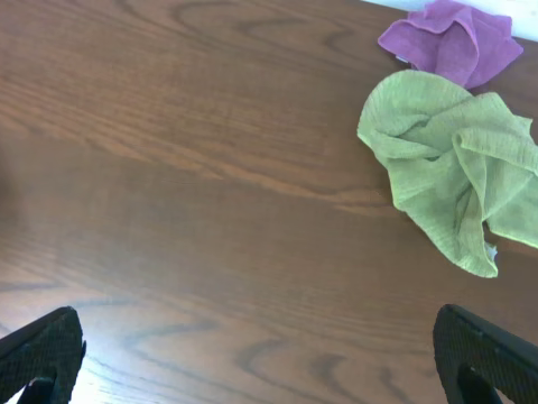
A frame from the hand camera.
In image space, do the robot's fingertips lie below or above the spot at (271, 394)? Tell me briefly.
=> In the photo, the robot's fingertips are above the spot at (271, 394).
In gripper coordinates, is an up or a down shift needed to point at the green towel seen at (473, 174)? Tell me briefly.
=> Move down.
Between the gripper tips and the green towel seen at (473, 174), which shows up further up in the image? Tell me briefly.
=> In the image, the green towel seen at (473, 174) appears further up.
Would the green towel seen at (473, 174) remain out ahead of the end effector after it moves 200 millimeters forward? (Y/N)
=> Y
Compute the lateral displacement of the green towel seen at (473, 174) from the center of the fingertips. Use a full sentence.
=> Relative to the jaws, the side-to-side position of the green towel seen at (473, 174) is 262 millimeters right.
